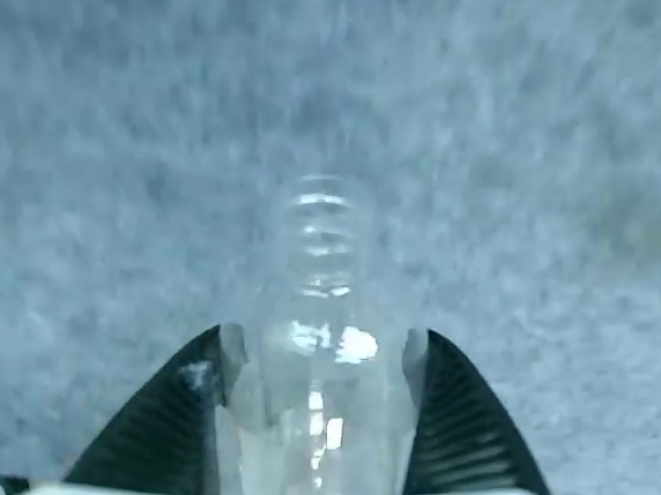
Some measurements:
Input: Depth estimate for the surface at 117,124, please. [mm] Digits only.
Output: 130
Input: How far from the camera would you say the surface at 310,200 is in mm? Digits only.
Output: 135
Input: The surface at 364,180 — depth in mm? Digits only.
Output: 133
